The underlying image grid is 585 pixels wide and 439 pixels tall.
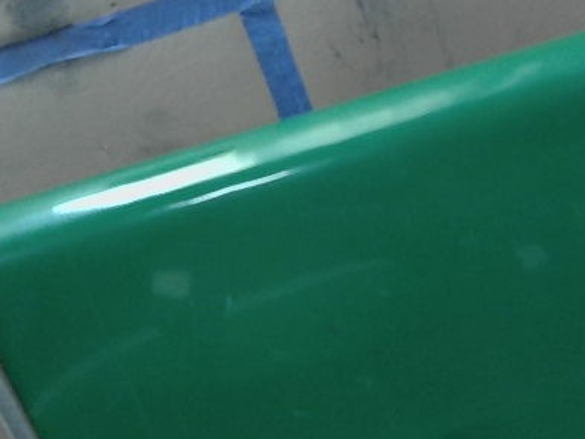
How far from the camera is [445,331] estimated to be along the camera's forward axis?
153mm

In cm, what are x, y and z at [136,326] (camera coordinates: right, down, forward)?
(-3.4, 2.3, 15.3)

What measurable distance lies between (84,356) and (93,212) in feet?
0.107

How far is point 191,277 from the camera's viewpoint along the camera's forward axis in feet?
0.489

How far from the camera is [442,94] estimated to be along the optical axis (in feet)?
0.463

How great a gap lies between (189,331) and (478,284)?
0.064 meters

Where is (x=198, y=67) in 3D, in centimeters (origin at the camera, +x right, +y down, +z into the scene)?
(-2.7, -4.4, 20.3)

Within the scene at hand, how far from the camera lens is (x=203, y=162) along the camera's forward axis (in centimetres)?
14.6

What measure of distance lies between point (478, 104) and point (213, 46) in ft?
0.299

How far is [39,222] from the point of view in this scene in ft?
0.489

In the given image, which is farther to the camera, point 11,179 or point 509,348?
point 11,179

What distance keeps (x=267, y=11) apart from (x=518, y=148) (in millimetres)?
92

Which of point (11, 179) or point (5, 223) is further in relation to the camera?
point (11, 179)

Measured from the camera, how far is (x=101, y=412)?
160 mm

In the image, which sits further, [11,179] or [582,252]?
[11,179]

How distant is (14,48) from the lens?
20.2 centimetres

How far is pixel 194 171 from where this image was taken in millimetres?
146

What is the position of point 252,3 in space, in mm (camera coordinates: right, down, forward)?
(-11, -62, 197)

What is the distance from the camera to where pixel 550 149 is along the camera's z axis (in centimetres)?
13.9

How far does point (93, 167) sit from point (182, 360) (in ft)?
0.271

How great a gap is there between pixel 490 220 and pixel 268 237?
47mm
